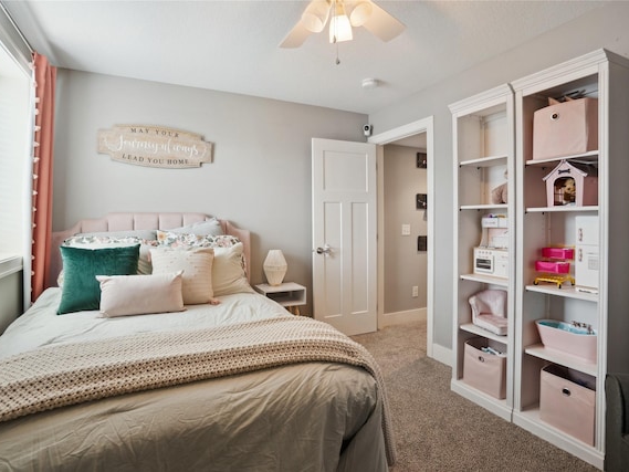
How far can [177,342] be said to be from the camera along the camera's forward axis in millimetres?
1277

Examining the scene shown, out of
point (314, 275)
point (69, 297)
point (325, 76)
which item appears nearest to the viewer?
point (69, 297)

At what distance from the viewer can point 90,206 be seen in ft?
8.90

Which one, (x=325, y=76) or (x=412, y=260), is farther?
(x=412, y=260)

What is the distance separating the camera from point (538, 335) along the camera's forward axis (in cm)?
217

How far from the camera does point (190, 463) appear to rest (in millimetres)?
940

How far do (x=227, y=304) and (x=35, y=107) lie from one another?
1894 millimetres

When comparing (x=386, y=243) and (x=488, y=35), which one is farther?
(x=386, y=243)

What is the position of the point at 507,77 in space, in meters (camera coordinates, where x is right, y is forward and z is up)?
(1.42, 2.52, 1.16)

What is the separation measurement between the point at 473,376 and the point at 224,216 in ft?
7.99

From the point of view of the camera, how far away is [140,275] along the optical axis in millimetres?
1995

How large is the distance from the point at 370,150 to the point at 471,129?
1.34 meters

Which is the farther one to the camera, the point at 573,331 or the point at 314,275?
the point at 314,275

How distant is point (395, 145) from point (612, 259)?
2.73m

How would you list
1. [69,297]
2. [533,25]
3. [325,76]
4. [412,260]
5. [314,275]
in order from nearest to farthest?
[69,297] → [533,25] → [325,76] → [314,275] → [412,260]

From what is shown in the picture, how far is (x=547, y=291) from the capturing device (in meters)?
1.97

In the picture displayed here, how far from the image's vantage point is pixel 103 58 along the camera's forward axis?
2.47m

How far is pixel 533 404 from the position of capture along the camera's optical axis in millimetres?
2158

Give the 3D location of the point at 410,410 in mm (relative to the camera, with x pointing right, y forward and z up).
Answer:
(630, 2229, -1148)

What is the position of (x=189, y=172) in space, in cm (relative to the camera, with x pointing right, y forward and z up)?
(-115, 305, 58)

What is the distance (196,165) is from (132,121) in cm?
63

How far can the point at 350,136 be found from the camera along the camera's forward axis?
3835 millimetres

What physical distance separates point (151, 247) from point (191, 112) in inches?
54.9
